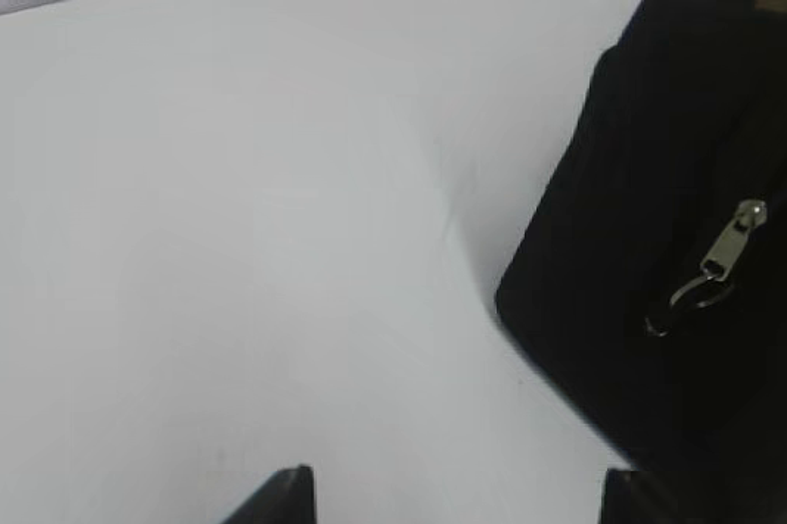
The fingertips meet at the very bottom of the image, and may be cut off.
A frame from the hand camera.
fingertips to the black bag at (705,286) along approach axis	0.136 m
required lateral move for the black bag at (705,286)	Right
